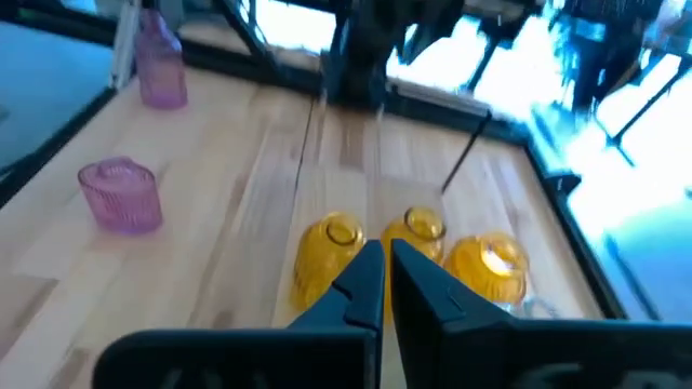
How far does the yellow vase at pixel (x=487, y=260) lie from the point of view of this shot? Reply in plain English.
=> Along the camera's viewing axis, the yellow vase at pixel (x=487, y=260) is 296 millimetres out.
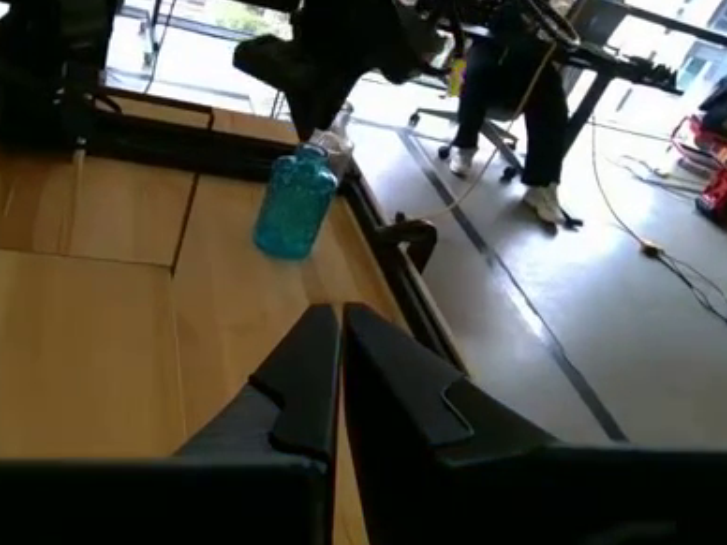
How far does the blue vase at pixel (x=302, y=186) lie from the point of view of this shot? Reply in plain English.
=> Along the camera's viewing axis, the blue vase at pixel (x=302, y=186) is 576 millimetres out.
